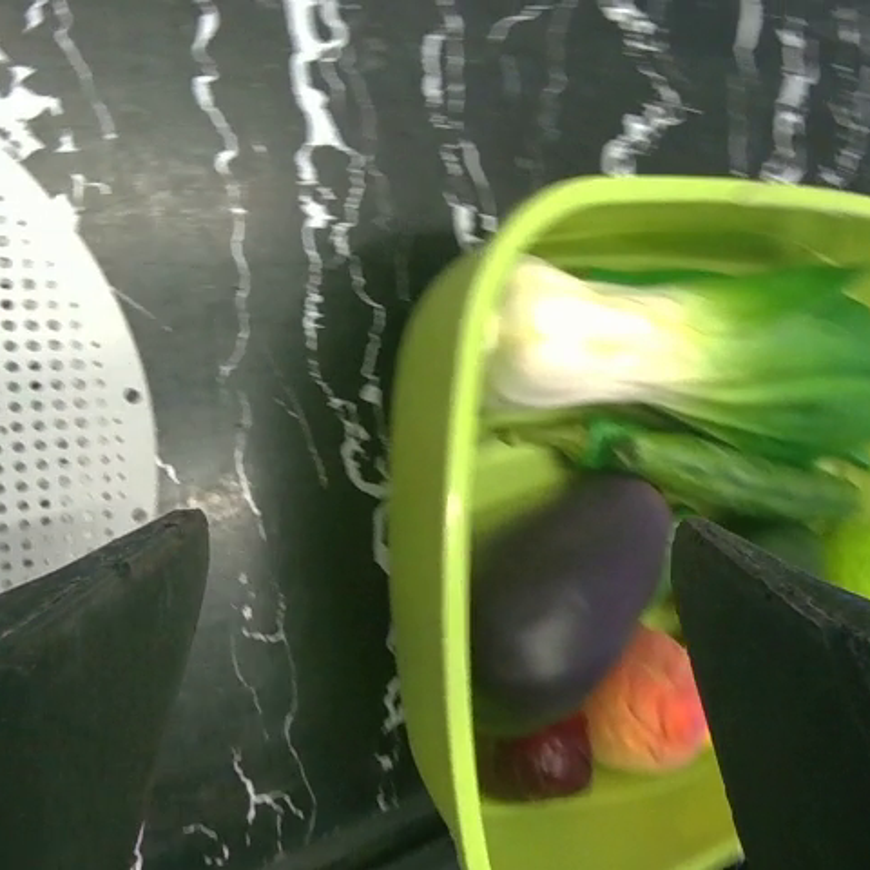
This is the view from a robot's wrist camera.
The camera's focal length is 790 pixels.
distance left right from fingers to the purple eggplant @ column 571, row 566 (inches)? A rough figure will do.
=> 2 in to the right
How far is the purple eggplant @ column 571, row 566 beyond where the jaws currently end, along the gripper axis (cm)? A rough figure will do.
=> 6 cm
